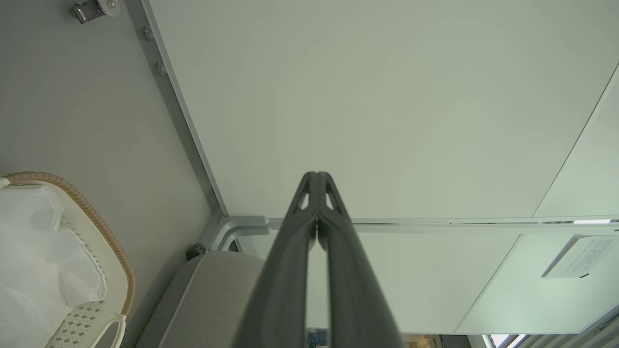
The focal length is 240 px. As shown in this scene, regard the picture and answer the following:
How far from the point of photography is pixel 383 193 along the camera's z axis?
801 millimetres

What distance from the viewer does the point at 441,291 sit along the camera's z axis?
43.63 inches

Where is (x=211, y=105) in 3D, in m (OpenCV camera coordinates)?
(-0.283, -0.171, 0.667)

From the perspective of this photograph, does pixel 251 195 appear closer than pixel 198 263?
No

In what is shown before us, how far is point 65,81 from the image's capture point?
1.390ft

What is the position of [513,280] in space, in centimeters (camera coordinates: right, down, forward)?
(88.7, 50.5, 99.8)

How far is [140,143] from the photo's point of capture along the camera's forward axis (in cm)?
60.6

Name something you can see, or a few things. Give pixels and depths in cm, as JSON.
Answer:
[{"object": "wall panel", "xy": [386, 96], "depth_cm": 60.9}]

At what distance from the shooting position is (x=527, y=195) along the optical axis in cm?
75.0

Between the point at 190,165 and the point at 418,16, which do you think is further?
the point at 190,165

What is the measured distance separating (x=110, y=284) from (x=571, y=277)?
160.4 cm

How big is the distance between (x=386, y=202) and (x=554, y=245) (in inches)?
27.06

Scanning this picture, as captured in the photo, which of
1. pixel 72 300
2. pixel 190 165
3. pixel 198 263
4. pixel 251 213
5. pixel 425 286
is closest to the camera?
pixel 72 300

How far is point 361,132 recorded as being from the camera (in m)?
0.677

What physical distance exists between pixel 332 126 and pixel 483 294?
44.09 inches

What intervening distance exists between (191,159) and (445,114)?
31.79 inches

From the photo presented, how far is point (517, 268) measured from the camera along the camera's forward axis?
0.951m

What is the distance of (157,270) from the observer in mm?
657
